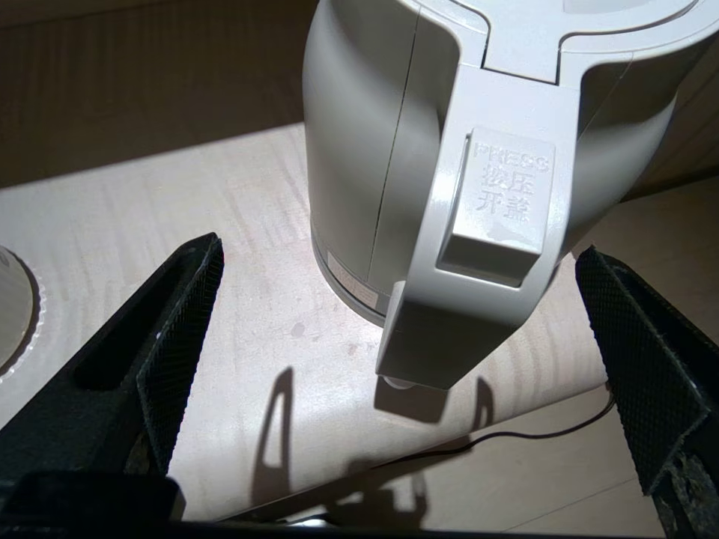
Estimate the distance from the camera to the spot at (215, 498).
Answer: The spot at (215, 498) sits 10.2 inches from the camera.
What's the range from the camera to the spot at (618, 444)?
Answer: Relative to the camera, the spot at (618, 444) sits at a depth of 39.1 inches.
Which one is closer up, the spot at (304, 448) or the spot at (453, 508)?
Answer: For the spot at (304, 448) versus the spot at (453, 508), closer to the camera is the spot at (304, 448).
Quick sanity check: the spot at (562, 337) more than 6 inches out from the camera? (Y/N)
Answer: Y
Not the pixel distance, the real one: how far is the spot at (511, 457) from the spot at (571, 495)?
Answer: The spot at (511, 457) and the spot at (571, 495) sit about 5.4 inches from each other.
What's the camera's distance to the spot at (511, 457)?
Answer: Measured from the camera, the spot at (511, 457) is 38.6 inches away.
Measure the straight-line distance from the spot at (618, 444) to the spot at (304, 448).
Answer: Measured in 3D, the distance from the spot at (618, 444) to the spot at (304, 448) is 37.7 inches.
